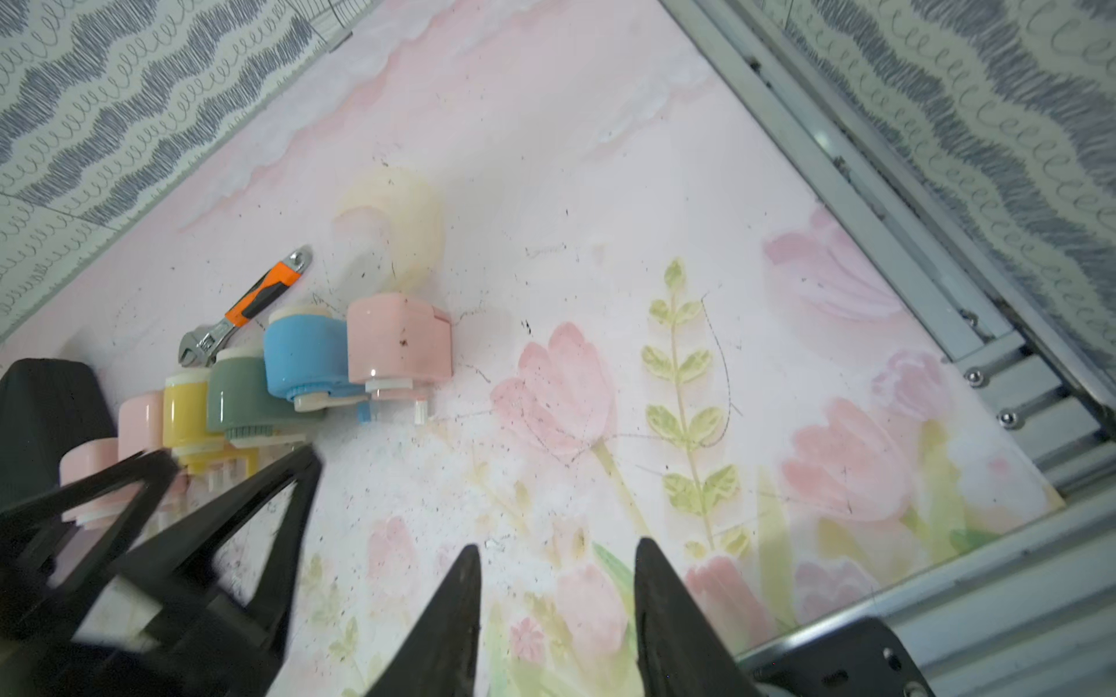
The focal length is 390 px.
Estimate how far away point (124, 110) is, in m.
0.47
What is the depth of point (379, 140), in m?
0.44
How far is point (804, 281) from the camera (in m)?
0.29
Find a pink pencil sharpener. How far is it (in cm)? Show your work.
Location: (401, 354)
Endpoints: (397, 293), (401, 399)
Size in pixels = √((401 − 397)² + (399 − 293)²) = 106 px
Physical size ≈ 8.1 cm
Depth = focal length × physical size ÷ size in pixels = 390 × 8.1 ÷ 106 = 29.8 cm
